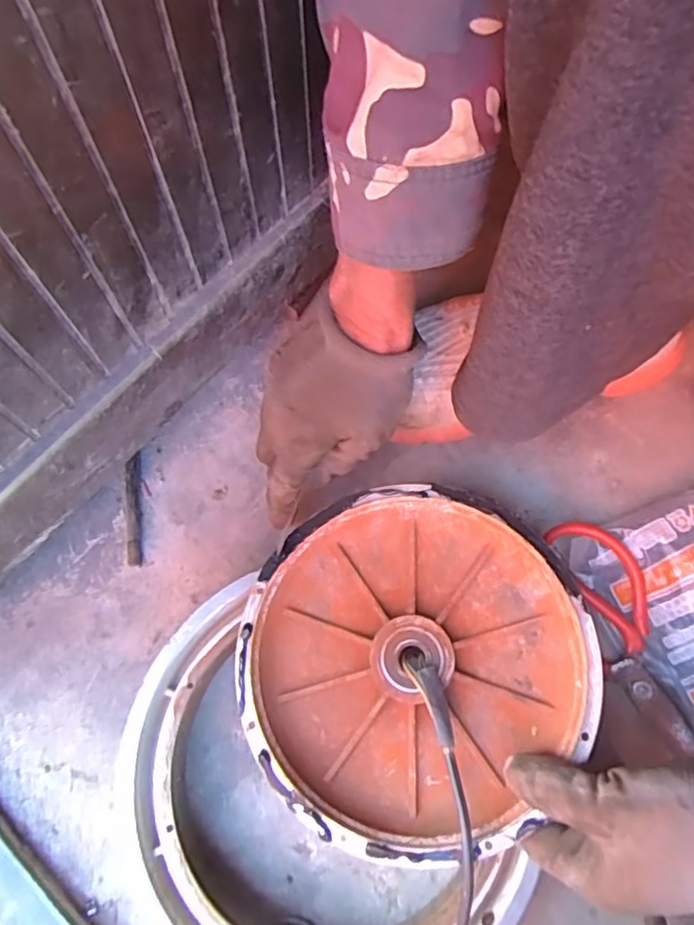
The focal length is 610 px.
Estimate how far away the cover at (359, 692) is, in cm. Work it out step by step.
Opposite edges: (418, 484), (418, 865)
Actual size ≈ 23.9 cm
Apparent size = 865 − 484 = 381 px
Depth = focal length × actual size / apparent size = 610 × 23.9 / 381 = 38.3 cm
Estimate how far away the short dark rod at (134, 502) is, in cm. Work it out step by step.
Opposite edges: (132, 456), (134, 566)
Actual size ≈ 8.6 cm
Apparent size = √((134 − 132)² + (566 − 456)²) = 110 px
Depth = focal length × actual size / apparent size = 610 × 8.6 / 110 = 47.7 cm
